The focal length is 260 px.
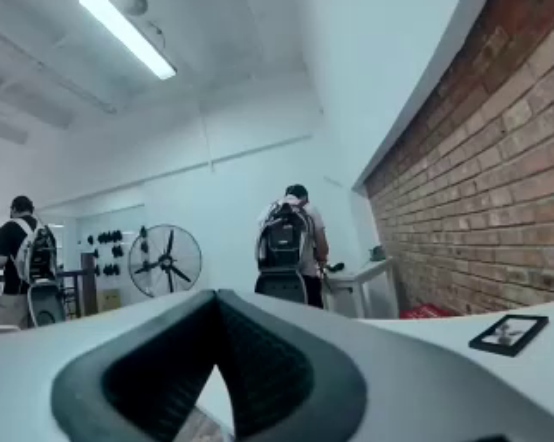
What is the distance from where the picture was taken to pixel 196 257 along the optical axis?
8.897 feet

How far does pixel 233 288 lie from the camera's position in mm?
2801

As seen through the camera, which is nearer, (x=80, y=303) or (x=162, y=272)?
(x=162, y=272)

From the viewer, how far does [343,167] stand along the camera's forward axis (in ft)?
8.406

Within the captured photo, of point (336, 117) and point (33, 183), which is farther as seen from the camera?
point (33, 183)

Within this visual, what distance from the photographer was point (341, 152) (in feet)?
7.940

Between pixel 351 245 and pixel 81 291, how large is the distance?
3.574 m

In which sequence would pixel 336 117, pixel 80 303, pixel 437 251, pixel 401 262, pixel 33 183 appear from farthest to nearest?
pixel 33 183 > pixel 80 303 > pixel 336 117 > pixel 401 262 > pixel 437 251

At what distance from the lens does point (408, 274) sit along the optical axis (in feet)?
5.832

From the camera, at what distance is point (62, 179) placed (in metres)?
3.322

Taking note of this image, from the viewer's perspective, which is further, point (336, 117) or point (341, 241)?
point (341, 241)

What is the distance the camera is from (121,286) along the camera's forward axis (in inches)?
171.62

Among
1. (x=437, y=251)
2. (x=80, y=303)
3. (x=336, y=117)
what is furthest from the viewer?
(x=80, y=303)

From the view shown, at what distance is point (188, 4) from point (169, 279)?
2726 mm

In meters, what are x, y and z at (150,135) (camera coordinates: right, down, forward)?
(-1.711, -1.146, 3.105)

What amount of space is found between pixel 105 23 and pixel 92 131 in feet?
8.555

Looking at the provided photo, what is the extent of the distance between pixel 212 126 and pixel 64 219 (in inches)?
129.37

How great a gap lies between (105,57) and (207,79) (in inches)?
51.46

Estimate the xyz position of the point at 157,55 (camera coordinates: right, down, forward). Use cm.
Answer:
(-105.0, -148.7, 186.2)

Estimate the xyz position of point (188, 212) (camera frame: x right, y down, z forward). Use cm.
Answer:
(-104.4, -8.2, 296.9)

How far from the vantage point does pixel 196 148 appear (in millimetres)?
2991

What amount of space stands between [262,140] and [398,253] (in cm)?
183.0

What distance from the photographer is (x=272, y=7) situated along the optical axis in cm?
192.5
